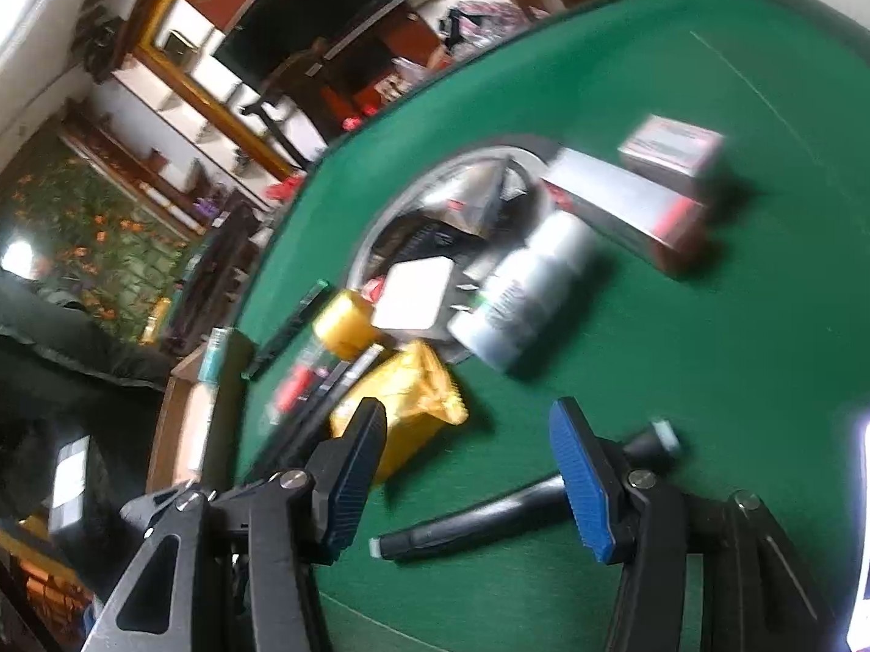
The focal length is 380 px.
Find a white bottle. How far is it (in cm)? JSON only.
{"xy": [527, 288], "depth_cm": 15.3}
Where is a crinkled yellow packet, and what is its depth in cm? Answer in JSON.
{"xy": [418, 396], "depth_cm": 17.3}
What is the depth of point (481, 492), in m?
0.15
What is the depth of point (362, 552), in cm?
17.1
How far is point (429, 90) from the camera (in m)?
0.51
